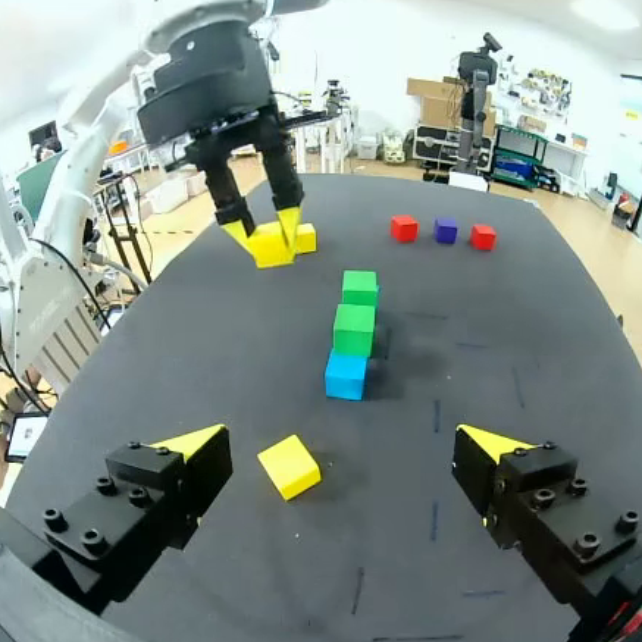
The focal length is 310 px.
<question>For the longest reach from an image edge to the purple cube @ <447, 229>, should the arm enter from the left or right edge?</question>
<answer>left</answer>
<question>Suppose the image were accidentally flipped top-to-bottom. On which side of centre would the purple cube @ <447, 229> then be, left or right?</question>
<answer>right</answer>
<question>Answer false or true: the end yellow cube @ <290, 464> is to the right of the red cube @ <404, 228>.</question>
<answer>false</answer>
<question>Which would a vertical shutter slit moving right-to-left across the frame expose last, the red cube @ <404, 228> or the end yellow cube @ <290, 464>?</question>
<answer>the end yellow cube</answer>
